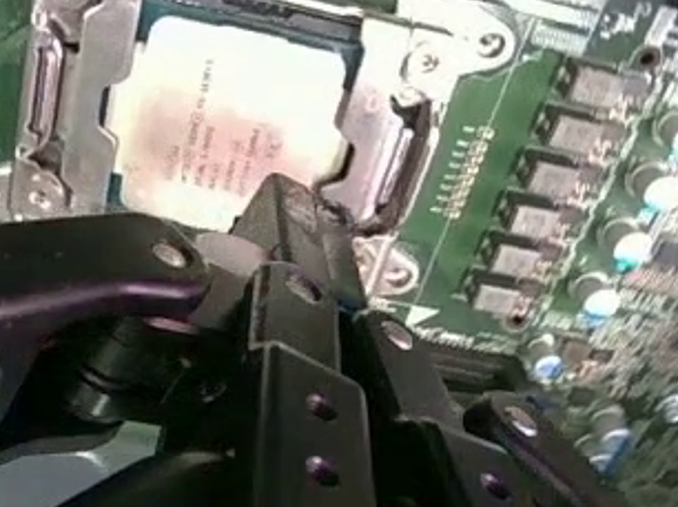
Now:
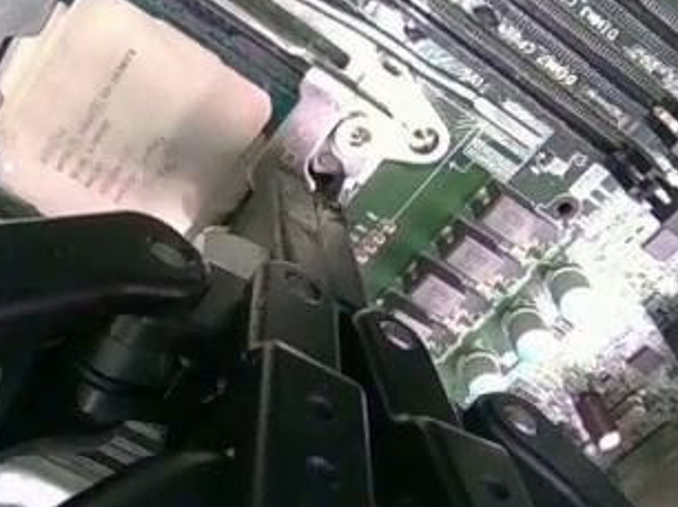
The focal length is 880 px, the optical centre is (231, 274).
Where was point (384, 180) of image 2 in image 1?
[467, 93]
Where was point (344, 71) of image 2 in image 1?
[394, 13]
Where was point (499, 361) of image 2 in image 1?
[636, 222]
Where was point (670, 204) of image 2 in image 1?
out of view
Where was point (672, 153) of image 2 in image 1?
out of view
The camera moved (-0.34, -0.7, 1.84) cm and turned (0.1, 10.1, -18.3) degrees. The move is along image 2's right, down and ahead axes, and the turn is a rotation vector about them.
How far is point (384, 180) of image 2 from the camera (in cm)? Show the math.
In image 1: (467, 93)
Lens distortion: small
With the camera's turn undone = (467, 93) rotated by (-0.1, -10.1, 18.3) degrees = (352, 157)
Shift in x = 352 − 384 = -32 px
Pixels from centre = 352 − 231 = 121 px
Depth = (focal length × move right − pixels from centre × move ahead) / shift = (880 × (-0.34) − 121 × 1.84) / (-32) = (-299.2 − 222.64) / (-32) = -521.84 / (-32) = 16.3 cm
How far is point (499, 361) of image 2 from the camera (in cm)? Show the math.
In image 1: (636, 222)
Lens distortion: small
With the camera's turn undone = (636, 222) rotated by (-0.1, -10.1, 18.3) degrees = (459, 325)
Shift in x = 459 − 499 = -40 px
Pixels from centre = 459 − 231 = 228 px
Depth = (focal length × move right − pixels from centre × move ahead) / shift = (880 × (-0.34) − 228 × 1.84) / (-40) = (-299.2 − 419.52) / (-40) = -718.72 / (-40) = 18.0 cm
